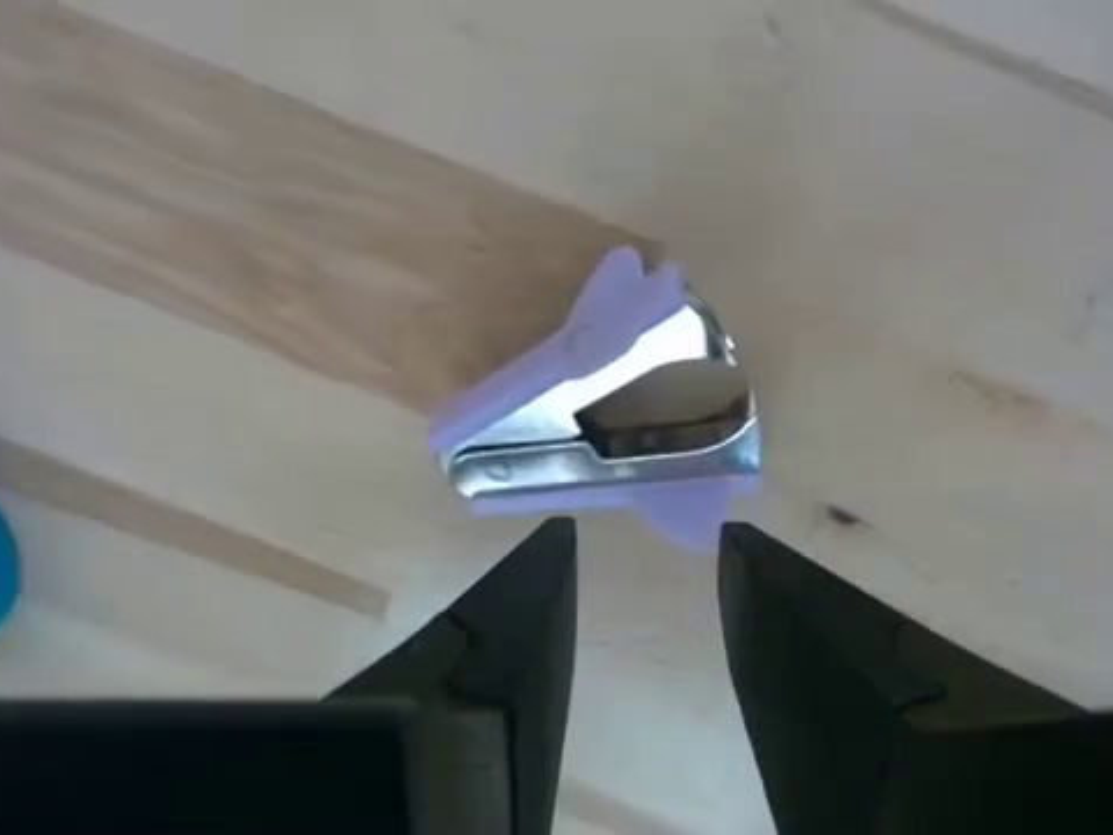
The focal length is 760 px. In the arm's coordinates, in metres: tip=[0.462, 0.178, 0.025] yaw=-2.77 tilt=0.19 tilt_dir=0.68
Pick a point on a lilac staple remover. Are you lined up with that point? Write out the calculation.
Lilac staple remover: at (613, 418)
Spot straight below the gripper: (663, 470)
Error right in the picture ≈ -0.010 m
Error up in the picture ≈ 0.007 m
Picture right, in the arm's axes = (cos(yaw), sin(yaw)) = (cos(-2.77), sin(-2.77)) = (-0.932, -0.363)
Picture up, in the arm's axes = (-sin(yaw), cos(yaw)) = (0.363, -0.932)
Move = error right × picture right + error up × picture up = -0.010 × (-0.932, -0.363) + 0.007 × (0.363, -0.932) = (0.012, -0.003) m
Target = tip + move = (0.462, 0.178) + (0.012, -0.003) = (0.474, 0.175) m
Distance to move = √(0.012² + (-0.003)²) = 0.012 m
Lined up (within 0.02 m)? 0.012 < 0.02, so yes
